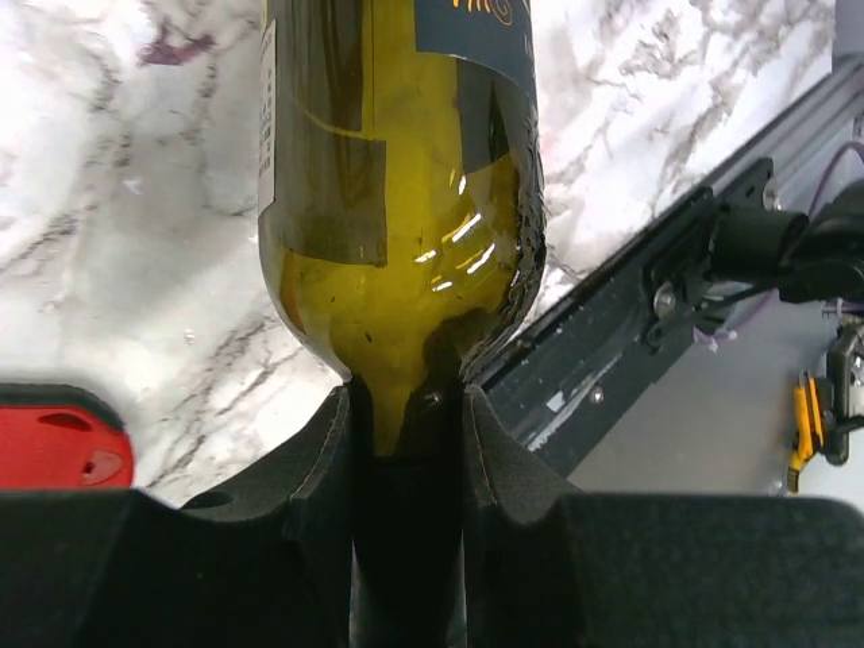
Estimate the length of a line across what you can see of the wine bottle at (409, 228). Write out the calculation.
True span ≈ 6.7 cm
Edge pixels: (259, 228), (543, 228)
Span in the image = 543 − 259 = 284 px
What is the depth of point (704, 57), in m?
0.39
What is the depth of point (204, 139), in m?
0.20
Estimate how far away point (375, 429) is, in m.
0.12
